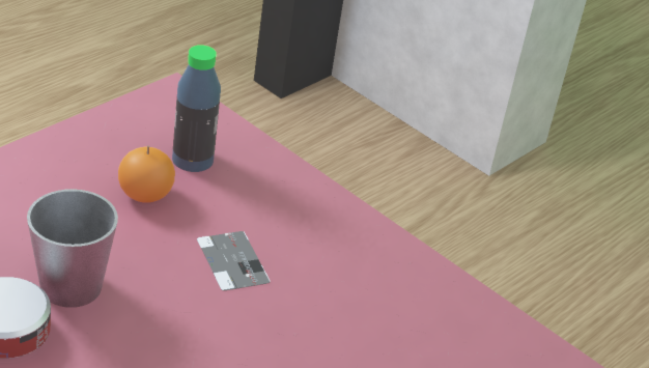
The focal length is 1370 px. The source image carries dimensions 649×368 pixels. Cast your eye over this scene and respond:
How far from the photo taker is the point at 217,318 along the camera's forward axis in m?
1.371

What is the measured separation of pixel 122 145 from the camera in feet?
5.175

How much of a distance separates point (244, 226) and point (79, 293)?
0.730 feet

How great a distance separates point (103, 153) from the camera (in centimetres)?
156.0

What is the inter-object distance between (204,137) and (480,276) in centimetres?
140.8

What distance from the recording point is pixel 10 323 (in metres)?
1.277

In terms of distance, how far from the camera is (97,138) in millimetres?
1582

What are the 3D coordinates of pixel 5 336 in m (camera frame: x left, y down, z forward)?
(0.298, 0.142, 1.267)

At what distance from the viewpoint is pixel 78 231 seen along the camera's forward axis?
1379mm

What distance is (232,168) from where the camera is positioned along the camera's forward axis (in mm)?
1570

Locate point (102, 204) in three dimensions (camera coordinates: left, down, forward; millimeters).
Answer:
(221, 21, 1354)

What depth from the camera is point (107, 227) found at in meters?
1.355

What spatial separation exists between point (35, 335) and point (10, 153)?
1.047ft

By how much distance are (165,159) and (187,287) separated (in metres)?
0.159

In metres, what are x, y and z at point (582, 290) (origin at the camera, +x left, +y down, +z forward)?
(-0.533, 0.221, 2.844)

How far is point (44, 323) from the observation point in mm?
1291
